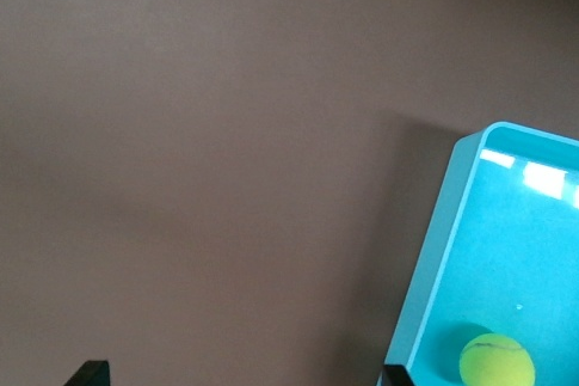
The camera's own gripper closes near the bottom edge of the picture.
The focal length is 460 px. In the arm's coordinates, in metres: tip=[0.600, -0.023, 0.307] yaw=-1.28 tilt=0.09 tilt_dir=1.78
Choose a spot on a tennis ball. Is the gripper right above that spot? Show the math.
Tennis ball: pixel (496, 365)
Spot straight below the gripper: (292, 231)
Gap right in the image ≈ 0.185 m
Gap up in the image ≈ -0.113 m
Image right, in the arm's axes = (cos(yaw), sin(yaw)) = (cos(-1.28), sin(-1.28)) = (0.287, -0.958)
Image up, in the arm's axes = (-sin(yaw), cos(yaw)) = (0.958, 0.287)
Move = gap right × image right + gap up × image up = 0.185 × (0.287, -0.958) + (-0.113) × (0.958, 0.287) = (-0.055, -0.210) m
Goal = tip + move = (0.600, -0.023) + (-0.055, -0.210) = (0.545, -0.233) m
Distance to move = √((-0.055)² + (-0.210)²) = 0.217 m
Lined up (within 0.02 m)? 0.217 ≥ 0.02, so no
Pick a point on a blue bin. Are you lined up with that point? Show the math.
Blue bin: pixel (541, 251)
Spot straight below the gripper: (292, 231)
Gap right in the image ≈ 0.247 m
Gap up in the image ≈ -0.021 m
Image right, in the arm's axes = (cos(yaw), sin(yaw)) = (cos(-1.28), sin(-1.28)) = (0.287, -0.958)
Image up, in the arm's axes = (-sin(yaw), cos(yaw)) = (0.958, 0.287)
Move = gap right × image right + gap up × image up = 0.247 × (0.287, -0.958) + (-0.021) × (0.958, 0.287) = (0.051, -0.243) m
Goal = tip + move = (0.600, -0.023) + (0.051, -0.243) = (0.651, -0.266) m
Distance to move = √(0.051² + (-0.243)²) = 0.248 m
Lined up (within 0.02 m)? 0.248 ≥ 0.02, so no
